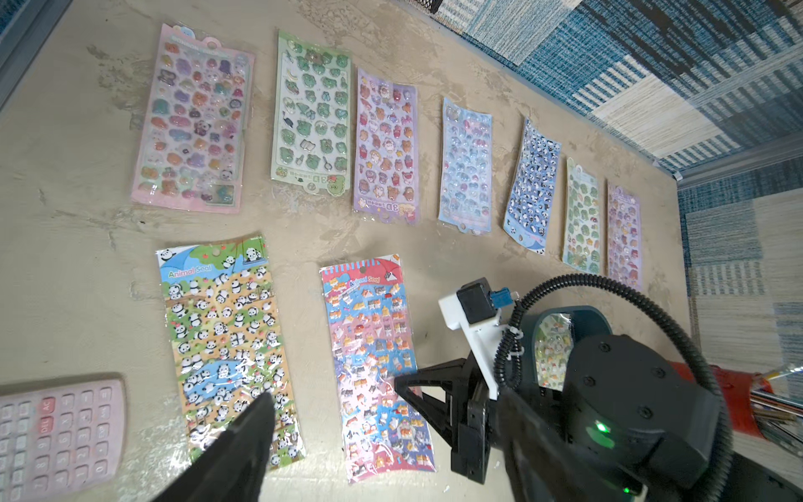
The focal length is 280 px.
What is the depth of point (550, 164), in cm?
51.3
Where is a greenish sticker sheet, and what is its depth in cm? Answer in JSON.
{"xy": [310, 161], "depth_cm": 34.7}
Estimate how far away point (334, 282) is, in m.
0.331
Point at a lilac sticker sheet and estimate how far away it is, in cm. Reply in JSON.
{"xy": [386, 162], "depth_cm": 38.7}
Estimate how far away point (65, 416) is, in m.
0.223
